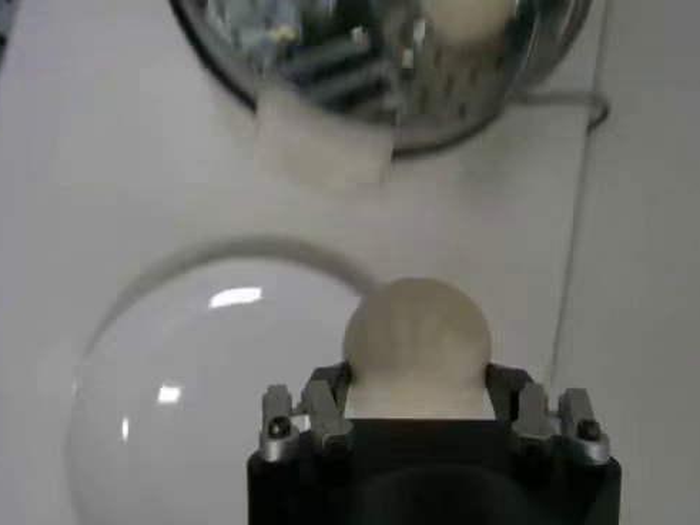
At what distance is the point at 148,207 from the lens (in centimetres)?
46.2

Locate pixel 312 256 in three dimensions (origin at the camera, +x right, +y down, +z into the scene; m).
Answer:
(-0.036, -0.006, 0.478)

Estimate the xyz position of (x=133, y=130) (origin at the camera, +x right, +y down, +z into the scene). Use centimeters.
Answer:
(-20.5, -12.5, 46.5)

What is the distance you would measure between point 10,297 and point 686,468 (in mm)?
709

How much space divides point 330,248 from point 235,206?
0.101 m

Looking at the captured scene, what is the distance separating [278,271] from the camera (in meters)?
0.469

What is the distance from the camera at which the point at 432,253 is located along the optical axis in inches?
19.54

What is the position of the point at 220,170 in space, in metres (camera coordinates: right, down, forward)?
(-0.126, -0.090, 0.472)

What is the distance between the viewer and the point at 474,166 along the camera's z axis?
1.668ft

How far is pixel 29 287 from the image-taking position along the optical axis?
444mm

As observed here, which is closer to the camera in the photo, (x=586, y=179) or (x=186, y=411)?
(x=186, y=411)

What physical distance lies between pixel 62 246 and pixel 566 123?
0.545 metres

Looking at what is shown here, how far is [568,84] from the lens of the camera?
535 millimetres

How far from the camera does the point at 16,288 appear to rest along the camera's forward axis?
1.452ft

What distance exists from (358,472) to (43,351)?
16.13 inches

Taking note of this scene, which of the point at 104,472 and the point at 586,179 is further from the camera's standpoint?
the point at 586,179

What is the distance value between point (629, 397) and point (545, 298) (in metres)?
0.140

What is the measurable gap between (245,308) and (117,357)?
119 mm

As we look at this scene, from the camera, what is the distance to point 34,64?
1.498 ft

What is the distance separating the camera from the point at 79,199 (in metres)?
0.454
